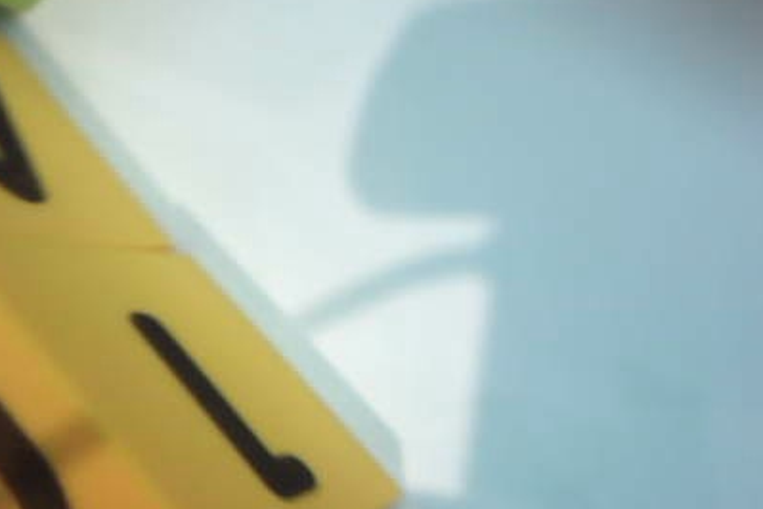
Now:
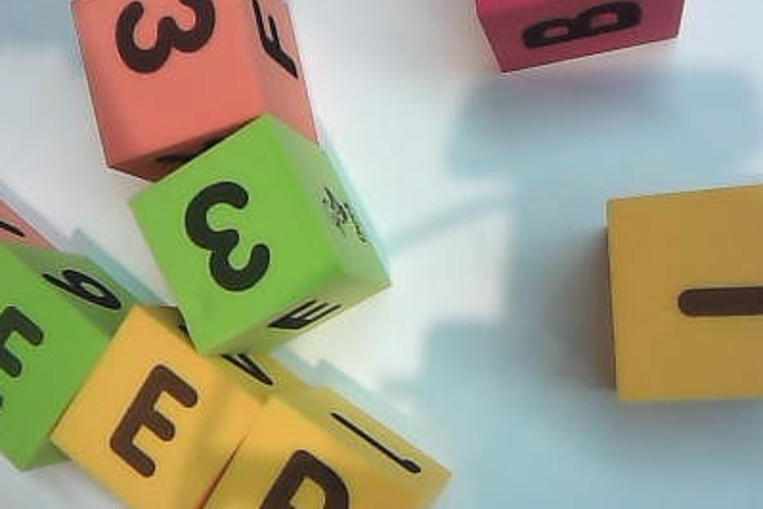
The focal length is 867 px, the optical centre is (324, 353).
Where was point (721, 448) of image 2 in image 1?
out of view
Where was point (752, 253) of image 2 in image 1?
out of view
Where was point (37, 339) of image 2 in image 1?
out of view
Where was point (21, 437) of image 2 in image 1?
out of view
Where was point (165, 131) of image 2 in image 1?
out of view
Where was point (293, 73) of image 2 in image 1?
out of view
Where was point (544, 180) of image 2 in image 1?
out of view
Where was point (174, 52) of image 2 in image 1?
out of view
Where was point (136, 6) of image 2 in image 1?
out of view
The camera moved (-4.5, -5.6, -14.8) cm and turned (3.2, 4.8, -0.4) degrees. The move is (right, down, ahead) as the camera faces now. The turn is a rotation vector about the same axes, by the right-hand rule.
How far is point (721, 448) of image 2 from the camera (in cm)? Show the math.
In image 1: out of view, so can't triangulate
Depth ≈ 25.1 cm
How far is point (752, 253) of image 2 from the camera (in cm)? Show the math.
In image 1: out of view, so can't triangulate
Depth ≈ 20.2 cm
